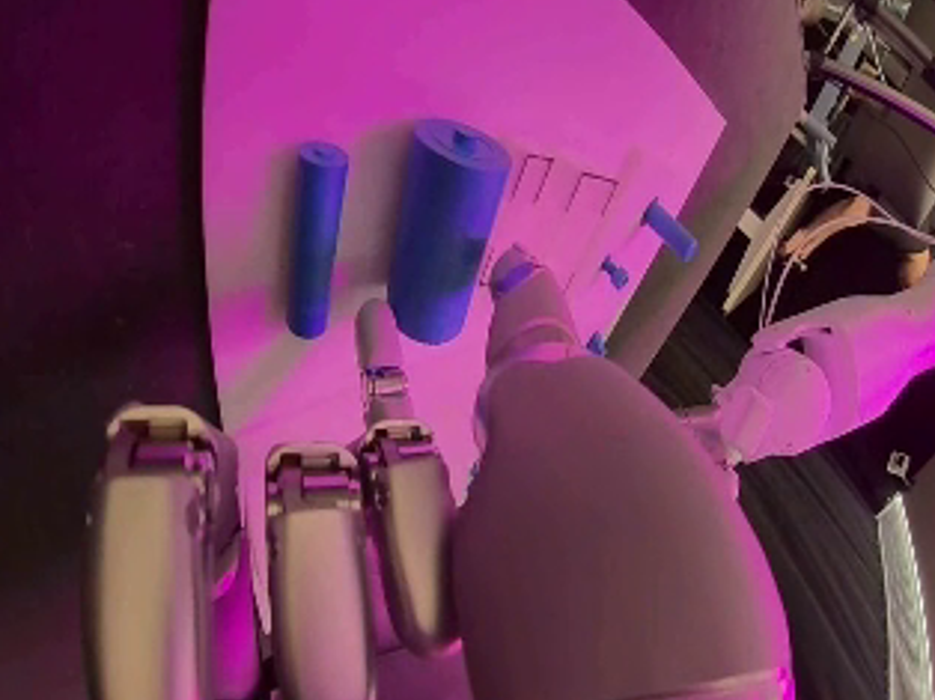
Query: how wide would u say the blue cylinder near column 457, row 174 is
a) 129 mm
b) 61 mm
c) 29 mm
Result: c
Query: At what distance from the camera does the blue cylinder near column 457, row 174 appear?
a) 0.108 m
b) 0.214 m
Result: a
